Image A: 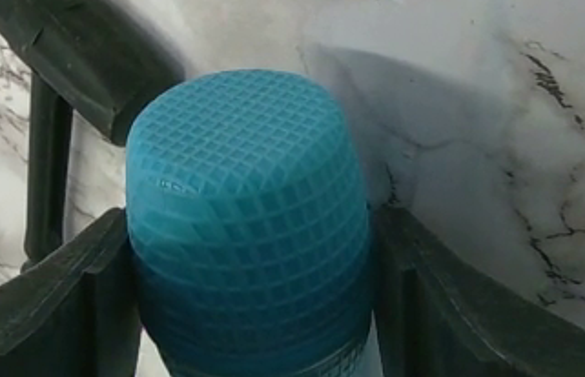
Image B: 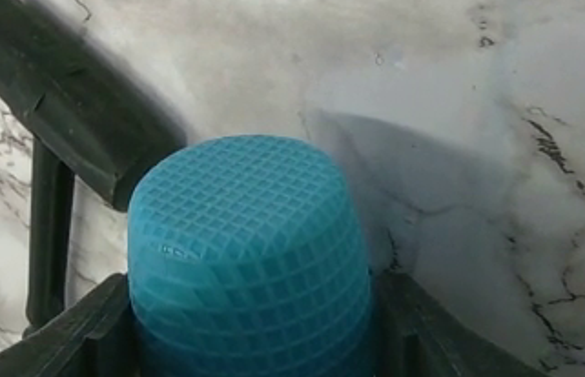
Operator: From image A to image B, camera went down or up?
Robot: up
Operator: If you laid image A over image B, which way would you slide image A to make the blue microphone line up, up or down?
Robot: down
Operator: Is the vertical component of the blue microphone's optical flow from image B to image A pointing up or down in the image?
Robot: up
